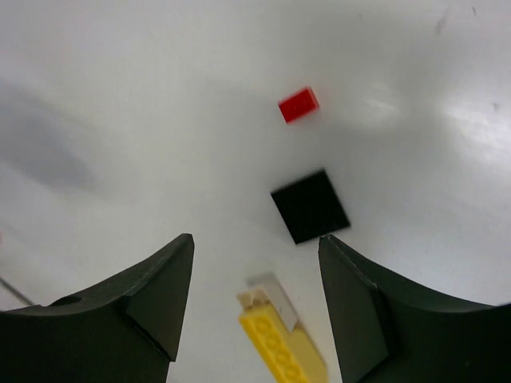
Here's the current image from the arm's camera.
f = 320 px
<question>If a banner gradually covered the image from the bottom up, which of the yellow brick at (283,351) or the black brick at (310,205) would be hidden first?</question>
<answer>the yellow brick</answer>
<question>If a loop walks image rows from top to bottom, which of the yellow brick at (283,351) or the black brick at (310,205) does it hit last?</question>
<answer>the yellow brick</answer>
